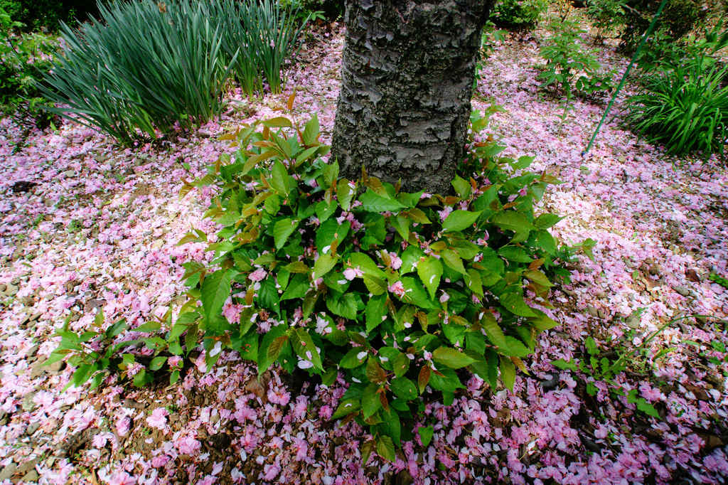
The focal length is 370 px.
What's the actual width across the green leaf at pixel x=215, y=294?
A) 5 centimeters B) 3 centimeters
A) 5 centimeters
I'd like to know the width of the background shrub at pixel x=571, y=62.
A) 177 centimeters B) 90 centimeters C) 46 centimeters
C) 46 centimeters
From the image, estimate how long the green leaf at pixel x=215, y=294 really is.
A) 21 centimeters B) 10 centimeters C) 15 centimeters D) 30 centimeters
B) 10 centimeters
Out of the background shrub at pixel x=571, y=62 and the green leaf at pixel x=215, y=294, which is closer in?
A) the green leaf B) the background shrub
A) the green leaf
